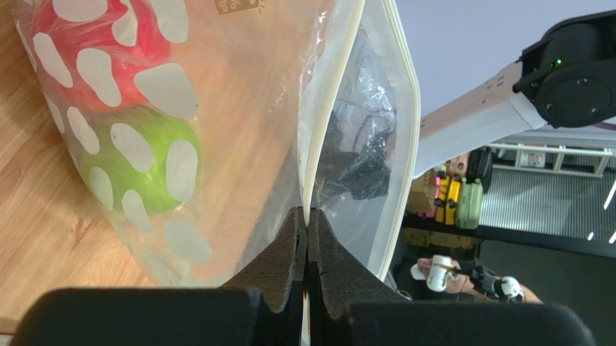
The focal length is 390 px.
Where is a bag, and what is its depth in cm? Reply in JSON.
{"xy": [470, 202], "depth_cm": 412.4}
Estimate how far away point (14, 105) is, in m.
0.243
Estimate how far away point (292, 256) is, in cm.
9.6
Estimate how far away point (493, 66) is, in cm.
75.9
